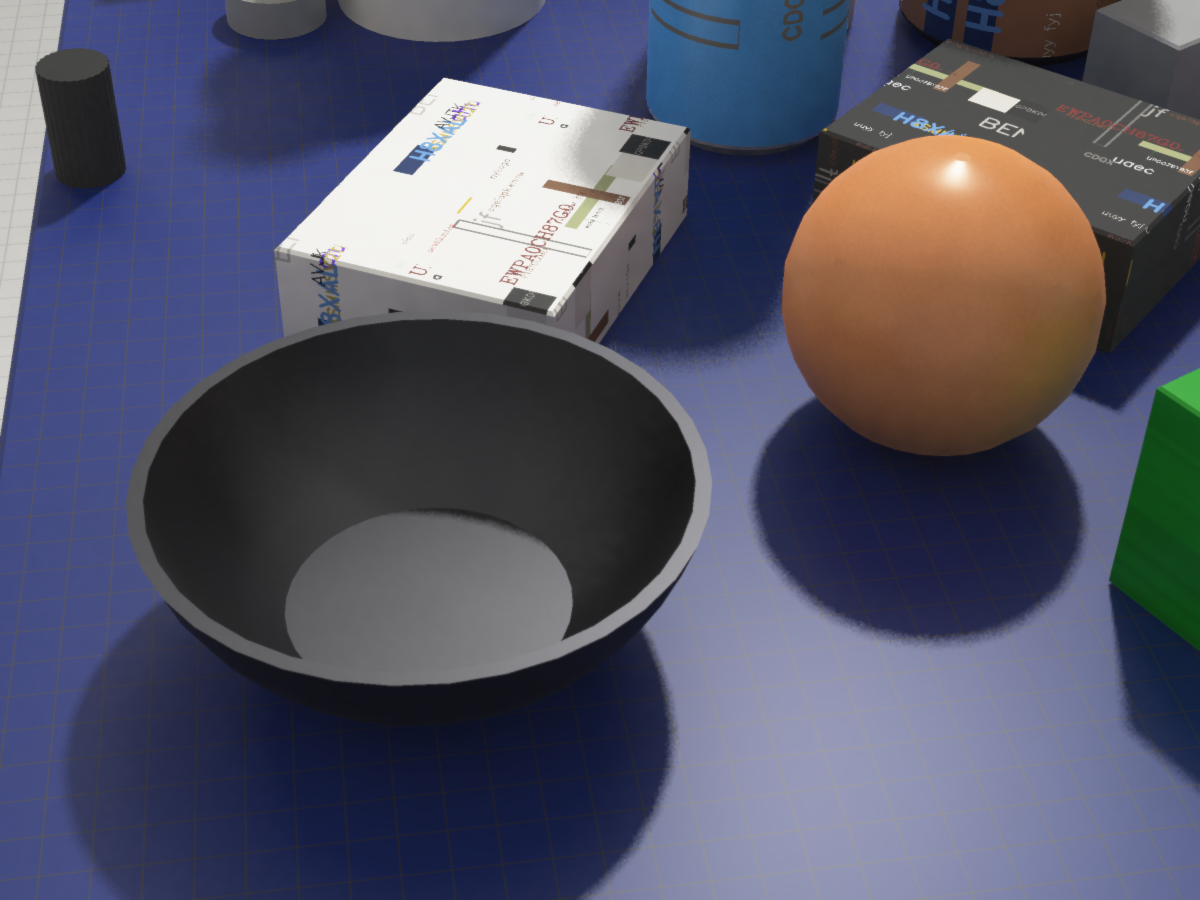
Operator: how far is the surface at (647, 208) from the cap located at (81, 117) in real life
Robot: 14.8 cm
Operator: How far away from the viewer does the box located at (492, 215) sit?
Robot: 43.2 cm
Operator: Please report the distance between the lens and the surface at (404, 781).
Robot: 33.4 cm
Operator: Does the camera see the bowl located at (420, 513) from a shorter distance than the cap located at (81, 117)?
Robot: Yes
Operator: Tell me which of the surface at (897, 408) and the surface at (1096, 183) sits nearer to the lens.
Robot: The surface at (897, 408)
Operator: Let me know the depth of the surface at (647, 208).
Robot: 44.7 cm
